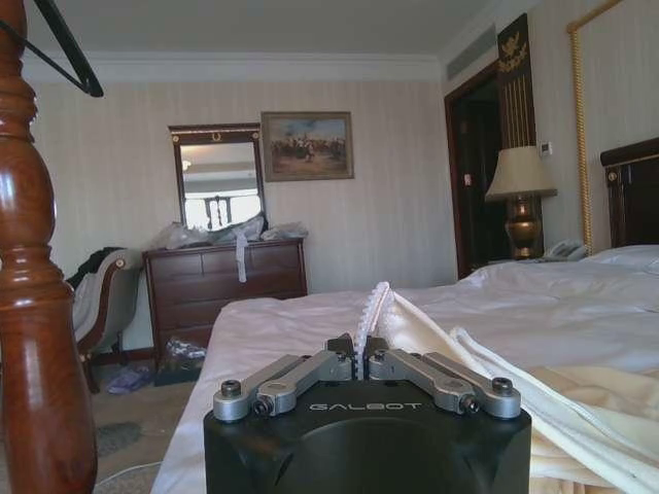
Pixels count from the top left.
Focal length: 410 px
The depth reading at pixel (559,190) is 2.6m.
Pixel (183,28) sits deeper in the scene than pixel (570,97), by 0.5m.
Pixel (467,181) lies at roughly 3.9m from the camera.
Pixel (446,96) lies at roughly 3.9m from the camera.
